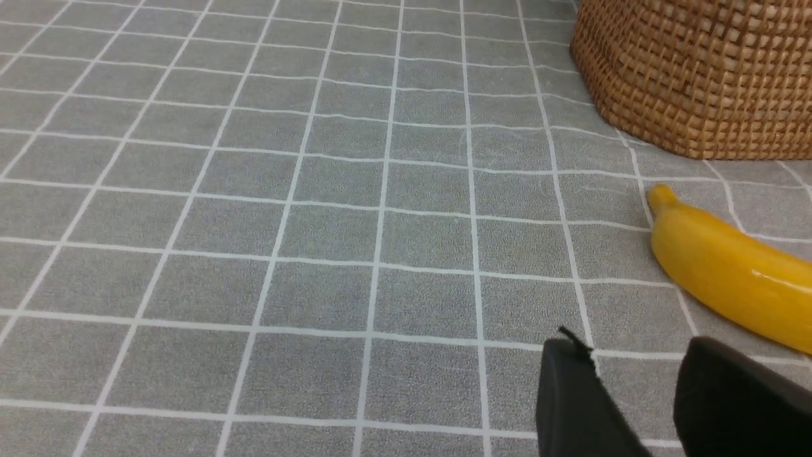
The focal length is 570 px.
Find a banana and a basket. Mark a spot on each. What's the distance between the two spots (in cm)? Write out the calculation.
Banana: at (745, 278), depth ≈ 23.9 cm
Basket: at (694, 65), depth ≈ 30.8 cm
Offset across the image ≈ 10.9 cm
Depth offset = 30.8 − 23.9 = 6.9 cm
Total distance = √(offset across the image² + depth offset²) = √(10.9² + 6.9²) = 12.9 cm
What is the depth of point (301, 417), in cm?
20.9
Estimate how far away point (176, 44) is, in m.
0.390
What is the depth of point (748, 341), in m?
0.247
